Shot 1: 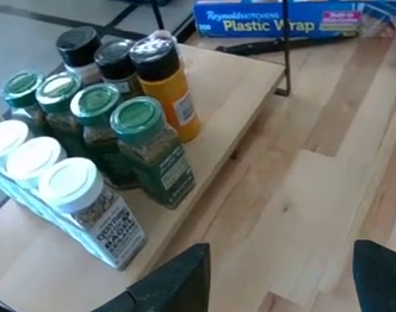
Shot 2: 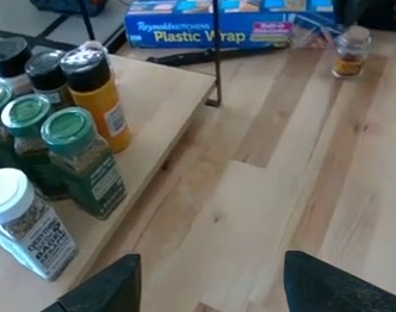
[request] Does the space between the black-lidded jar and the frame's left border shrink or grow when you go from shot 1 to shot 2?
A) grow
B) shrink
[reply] B
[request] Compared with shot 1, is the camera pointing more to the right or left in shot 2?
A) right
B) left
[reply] A
